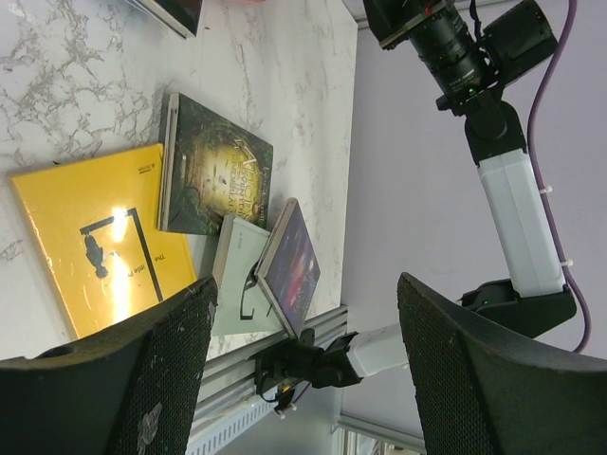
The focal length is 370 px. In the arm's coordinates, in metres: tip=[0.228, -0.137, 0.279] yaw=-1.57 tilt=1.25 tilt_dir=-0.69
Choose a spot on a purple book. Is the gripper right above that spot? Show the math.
Purple book: at (289, 266)
Spot straight below the gripper: left of the picture
Gap right in the picture ≈ 0.377 m
Gap up in the picture ≈ -0.069 m
Picture right, in the arm's axes = (cos(yaw), sin(yaw)) = (cos(-1.57), sin(-1.57)) = (0.001, -1.000)
Picture up, in the arm's axes = (-sin(yaw), cos(yaw)) = (1.000, 0.001)
Move = gap right × picture right + gap up × picture up = 0.377 × (0.001, -1.000) + (-0.069) × (1.000, 0.001) = (-0.069, -0.377) m
Target = tip + move = (0.228, -0.137) + (-0.069, -0.377) = (0.159, -0.514) m
Distance to move = √((-0.069)² + (-0.377)²) = 0.383 m
Lined up (within 0.02 m)? 0.383 ≥ 0.02, so no
